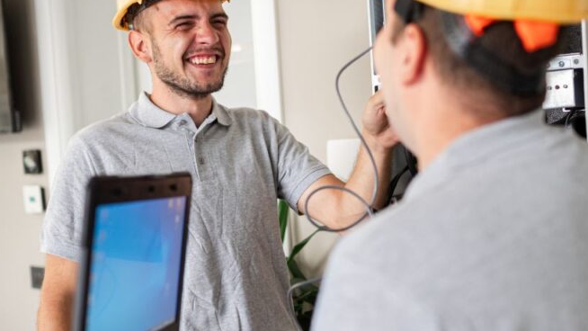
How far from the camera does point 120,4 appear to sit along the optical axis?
143 cm

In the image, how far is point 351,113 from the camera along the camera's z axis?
1.99 m

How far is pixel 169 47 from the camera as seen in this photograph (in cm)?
138

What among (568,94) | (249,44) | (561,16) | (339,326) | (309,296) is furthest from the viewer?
(249,44)

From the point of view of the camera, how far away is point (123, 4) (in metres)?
1.41

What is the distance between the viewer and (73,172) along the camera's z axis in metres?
1.30

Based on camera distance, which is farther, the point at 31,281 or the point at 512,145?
the point at 31,281

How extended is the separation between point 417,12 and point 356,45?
136cm

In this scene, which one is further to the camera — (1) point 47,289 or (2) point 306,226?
(2) point 306,226

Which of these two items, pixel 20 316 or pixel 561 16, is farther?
pixel 20 316

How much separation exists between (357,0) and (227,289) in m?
1.06

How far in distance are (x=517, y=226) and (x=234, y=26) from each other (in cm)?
220

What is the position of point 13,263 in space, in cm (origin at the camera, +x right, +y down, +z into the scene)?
(-127, 45, 293)

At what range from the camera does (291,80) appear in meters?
2.10

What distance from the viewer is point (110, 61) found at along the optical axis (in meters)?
2.87

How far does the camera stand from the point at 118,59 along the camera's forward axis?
114 inches

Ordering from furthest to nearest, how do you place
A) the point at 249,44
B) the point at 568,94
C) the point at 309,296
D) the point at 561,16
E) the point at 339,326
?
the point at 249,44 > the point at 309,296 > the point at 568,94 > the point at 561,16 > the point at 339,326

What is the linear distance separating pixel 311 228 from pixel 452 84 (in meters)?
1.55

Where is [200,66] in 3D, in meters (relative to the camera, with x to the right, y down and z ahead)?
(-0.20, -0.21, 1.38)

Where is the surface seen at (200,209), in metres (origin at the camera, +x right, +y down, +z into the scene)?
(-0.19, 0.09, 1.30)

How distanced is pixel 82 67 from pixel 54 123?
27 cm

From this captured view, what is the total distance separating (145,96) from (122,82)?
157cm

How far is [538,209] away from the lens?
510 mm
